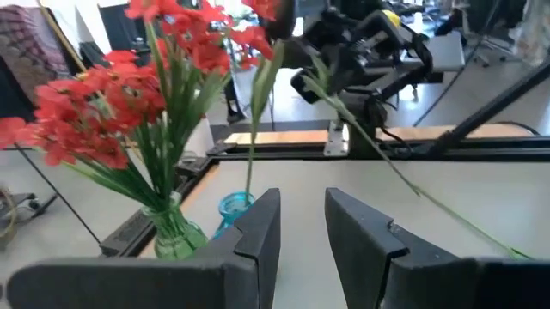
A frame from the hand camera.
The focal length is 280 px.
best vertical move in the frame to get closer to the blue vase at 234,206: down
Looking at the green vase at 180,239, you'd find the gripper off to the right in this shot.
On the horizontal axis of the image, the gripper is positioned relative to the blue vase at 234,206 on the right.
